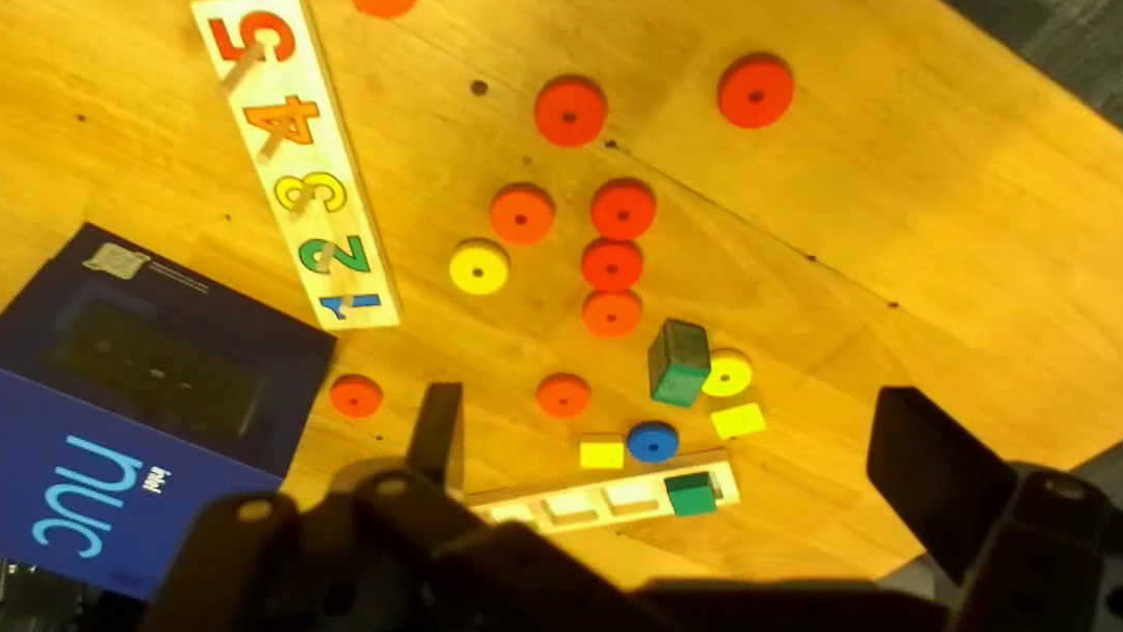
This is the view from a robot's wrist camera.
In a Cartesian frame with y pointing up over the image, would subtracting the y of the yellow disc located at x=480, y=262 from the y of the yellow block located at x=740, y=419 give a negative or positive number? Answer: Negative
Rotating the picture 90 degrees counterclockwise, which would sit farther left, the yellow disc located at x=480, y=262 or the yellow block located at x=740, y=419? Answer: The yellow disc
Pushing the yellow disc located at x=480, y=262 over toward the yellow block located at x=740, y=419: left or right, camera view? Answer: Right
Which way could the green block located at x=688, y=487 slide in the image and risk hitting the yellow disc located at x=480, y=262, left or right? Answer: Left
